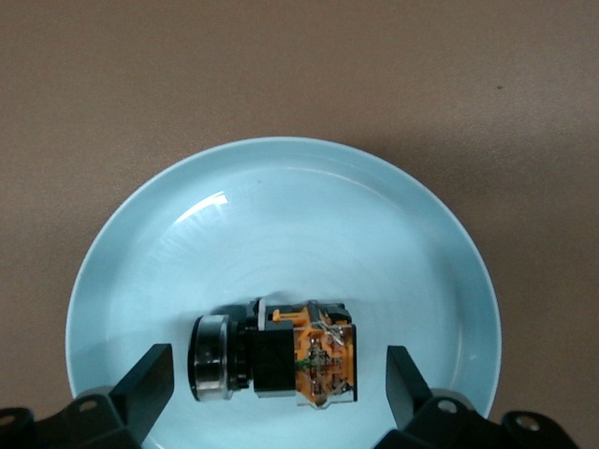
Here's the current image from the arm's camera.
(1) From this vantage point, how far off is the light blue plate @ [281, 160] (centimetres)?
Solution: 15.1 centimetres
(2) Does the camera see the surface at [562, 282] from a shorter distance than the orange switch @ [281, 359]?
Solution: no
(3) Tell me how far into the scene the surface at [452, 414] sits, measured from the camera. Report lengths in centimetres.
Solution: 10.1 centimetres
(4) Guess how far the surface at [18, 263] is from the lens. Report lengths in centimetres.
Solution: 16.8 centimetres
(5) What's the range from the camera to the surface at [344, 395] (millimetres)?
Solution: 145 millimetres
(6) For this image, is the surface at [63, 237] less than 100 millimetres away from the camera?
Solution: no
